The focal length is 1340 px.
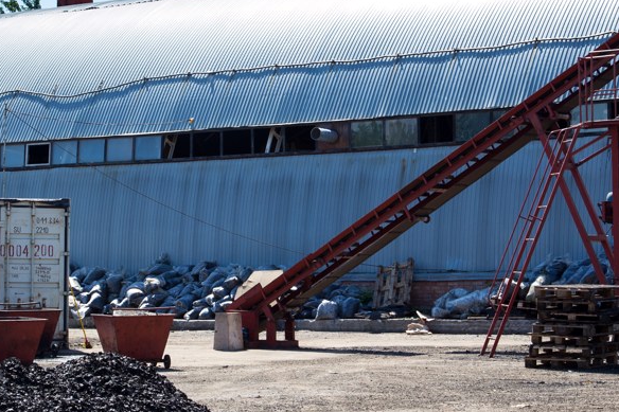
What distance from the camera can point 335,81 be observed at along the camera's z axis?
118 feet

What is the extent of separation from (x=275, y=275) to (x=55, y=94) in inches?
609

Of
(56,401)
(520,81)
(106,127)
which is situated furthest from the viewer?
(106,127)

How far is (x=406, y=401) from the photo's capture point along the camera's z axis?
16488 millimetres

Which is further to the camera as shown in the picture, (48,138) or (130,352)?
(48,138)

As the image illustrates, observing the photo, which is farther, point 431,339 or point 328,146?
point 328,146

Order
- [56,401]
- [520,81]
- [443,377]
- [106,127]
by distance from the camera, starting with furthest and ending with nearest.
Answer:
[106,127] > [520,81] > [443,377] > [56,401]

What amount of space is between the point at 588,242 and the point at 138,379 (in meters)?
12.9

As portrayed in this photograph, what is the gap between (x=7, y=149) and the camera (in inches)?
1612

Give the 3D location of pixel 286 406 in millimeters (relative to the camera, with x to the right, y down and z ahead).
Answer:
(-277, 2435, 16217)

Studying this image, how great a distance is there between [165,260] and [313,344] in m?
10.2

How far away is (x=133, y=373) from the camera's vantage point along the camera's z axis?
14.8m

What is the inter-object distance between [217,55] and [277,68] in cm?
246

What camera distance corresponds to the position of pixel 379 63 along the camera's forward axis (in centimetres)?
3544

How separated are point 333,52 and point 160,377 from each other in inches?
900

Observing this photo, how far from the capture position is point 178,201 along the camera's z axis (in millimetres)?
37488

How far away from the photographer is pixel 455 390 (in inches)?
703

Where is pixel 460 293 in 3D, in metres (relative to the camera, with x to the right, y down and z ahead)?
(3.59, 2.10, 32.04)

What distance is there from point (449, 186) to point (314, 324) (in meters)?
7.05

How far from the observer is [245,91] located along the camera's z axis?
122 feet

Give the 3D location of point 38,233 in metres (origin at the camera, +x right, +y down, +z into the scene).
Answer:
(-5.27, 0.53, 25.86)

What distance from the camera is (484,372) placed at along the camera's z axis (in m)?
20.5

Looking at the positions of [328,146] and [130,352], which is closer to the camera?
[130,352]
